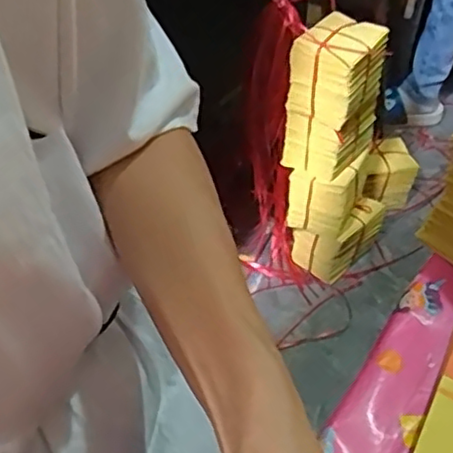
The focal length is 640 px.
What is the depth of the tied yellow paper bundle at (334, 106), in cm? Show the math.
Edges: (342, 13), (314, 176)
Actual size ≈ 32.4 cm
Apparent size = √((342 - 314)² + (176 - 13)²) = 165 px
Distance = focal length × actual size / apparent size = 640 × 32.4 / 165 = 125.7 cm
